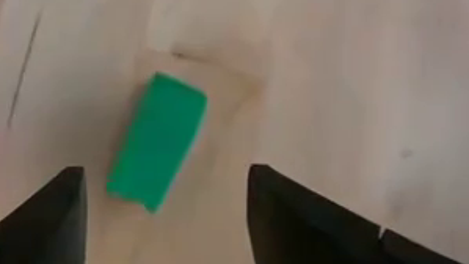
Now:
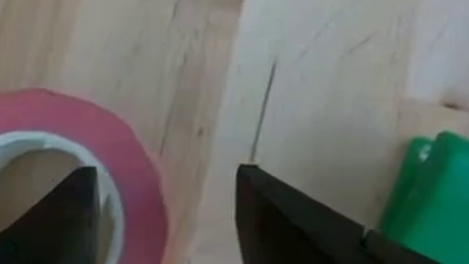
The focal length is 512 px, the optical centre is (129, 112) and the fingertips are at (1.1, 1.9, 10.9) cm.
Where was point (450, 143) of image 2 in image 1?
[156, 82]
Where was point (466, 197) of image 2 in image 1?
[165, 123]
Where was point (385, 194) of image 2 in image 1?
[125, 126]
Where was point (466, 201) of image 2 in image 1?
[165, 127]
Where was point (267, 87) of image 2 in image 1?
[31, 37]
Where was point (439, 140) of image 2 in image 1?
[154, 79]
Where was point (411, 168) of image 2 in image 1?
[140, 104]
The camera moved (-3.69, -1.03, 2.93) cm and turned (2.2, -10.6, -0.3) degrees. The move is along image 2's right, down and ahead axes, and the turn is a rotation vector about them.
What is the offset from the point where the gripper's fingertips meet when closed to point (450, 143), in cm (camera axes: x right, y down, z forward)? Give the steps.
Match in image 1: (156, 82)
Lens distortion: small
Without the rotation = (156, 82) rotated by (-2.2, 10.6, 0.3) degrees = (253, 102)
Disparity in x = 253 - 450 = -197 px
Pixels from centre = 253 - 129 = 124 px
Depth = (focal length * move right - pixels from centre * move ahead) / disparity = (512 * (-3.69) - 124 * 2.93) / (-197) = (-1889.28 - 363.32) / (-197) = -2252.6 / (-197) = 11.4 cm
Right of the camera = (x - centre x) * depth / focal length = (450 - 129) * 11.4 / 512 = 7.1 cm
Down from the camera = (y - centre y) * depth / focal length = (143 - 112) * 11.4 / 512 = 0.7 cm
From the fingertips = (right, down, depth) - fingertips = (7.1, 0.7, 11.4) - (1.1, 1.9, 10.9) = (6.0, -1.2, 0.5) cm
Between the fingers? no
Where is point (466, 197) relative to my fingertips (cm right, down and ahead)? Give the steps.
Match in image 1: (165, 123)
Lens distortion: small
Without the rotation = (165, 123) rotated by (-2.2, 10.6, 0.3) degrees = (263, 144)
Disparity in x = 263 - 466 = -203 px
Pixels from centre = 263 - 129 = 134 px
Depth = (focal length * move right - pixels from centre * move ahead) / disparity = (512 * (-3.69) - 134 * 2.93) / (-203) = (-1889.28 - 392.62) / (-203) = -2281.9 / (-203) = 11.2 cm
Right of the camera = (x - centre x) * depth / focal length = (466 - 129) * 11.2 / 512 = 7.4 cm
Down from the camera = (y - centre y) * depth / focal length = (197 - 112) * 11.2 / 512 = 1.9 cm
From the fingertips = (right, down, depth) - fingertips = (7.4, 1.9, 11.2) - (1.1, 1.9, 10.9) = (6.3, 0.0, 0.3) cm
Between the fingers? no
